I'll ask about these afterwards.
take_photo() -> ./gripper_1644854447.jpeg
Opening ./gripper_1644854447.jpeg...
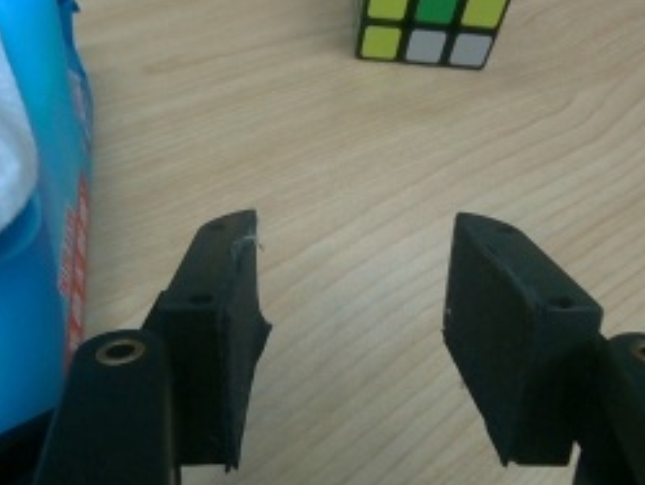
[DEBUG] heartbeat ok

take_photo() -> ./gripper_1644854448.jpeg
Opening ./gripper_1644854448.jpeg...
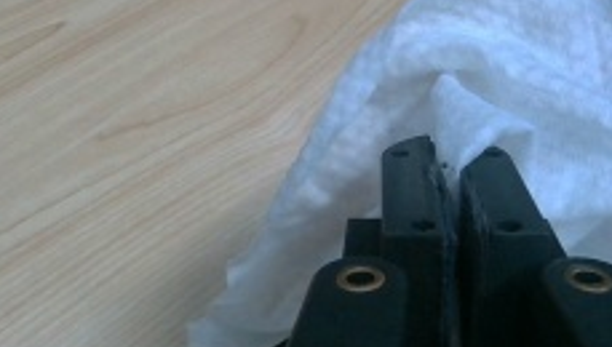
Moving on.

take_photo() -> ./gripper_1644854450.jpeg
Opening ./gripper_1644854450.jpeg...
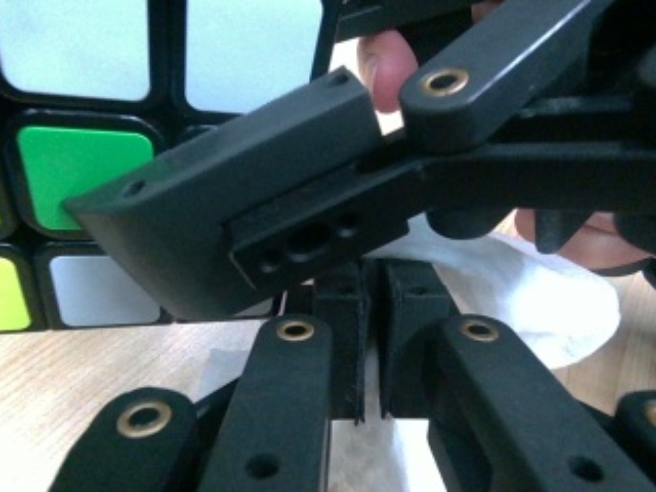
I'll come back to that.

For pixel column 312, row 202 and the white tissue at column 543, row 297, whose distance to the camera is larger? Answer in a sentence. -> The white tissue at column 543, row 297, it's more distant.
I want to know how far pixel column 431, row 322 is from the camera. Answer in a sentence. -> It's roughly 8.8cm from the lens.
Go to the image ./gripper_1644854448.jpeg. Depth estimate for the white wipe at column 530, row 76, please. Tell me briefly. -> 10.1cm.
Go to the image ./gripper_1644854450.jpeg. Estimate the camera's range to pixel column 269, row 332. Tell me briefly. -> 8.2cm or so.
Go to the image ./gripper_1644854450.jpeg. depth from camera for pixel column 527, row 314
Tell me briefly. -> About 11.7cm.
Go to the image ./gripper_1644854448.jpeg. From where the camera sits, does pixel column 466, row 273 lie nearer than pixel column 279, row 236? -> yes
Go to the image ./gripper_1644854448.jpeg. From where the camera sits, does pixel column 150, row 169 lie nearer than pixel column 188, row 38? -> yes
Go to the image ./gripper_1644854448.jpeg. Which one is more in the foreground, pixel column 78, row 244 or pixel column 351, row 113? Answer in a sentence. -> That's pixel column 351, row 113.
